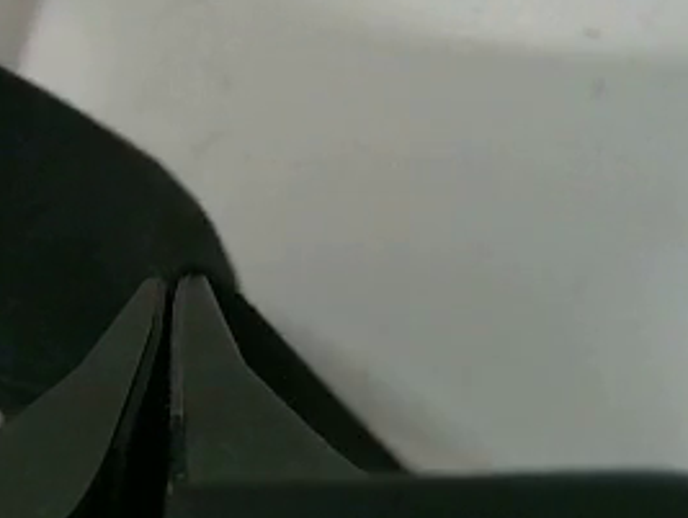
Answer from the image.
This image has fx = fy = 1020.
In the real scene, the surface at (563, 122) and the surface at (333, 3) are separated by 7.0 in, point to point.
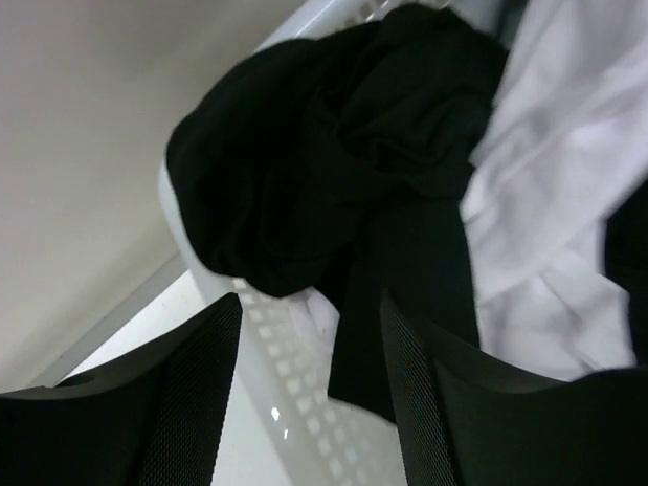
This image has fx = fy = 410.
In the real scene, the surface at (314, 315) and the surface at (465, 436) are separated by 6.8 in, point to point.
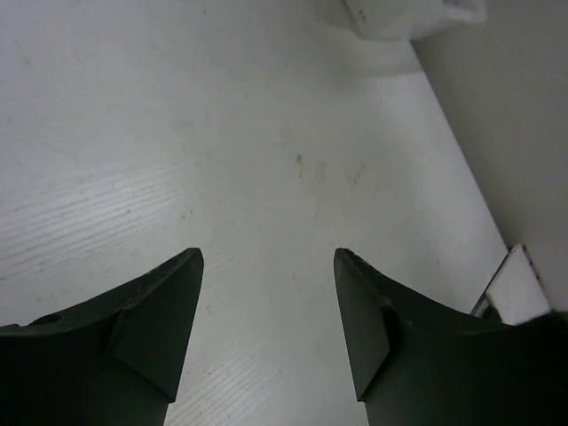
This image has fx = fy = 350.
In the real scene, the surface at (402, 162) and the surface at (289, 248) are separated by 9.5 in, point to point.
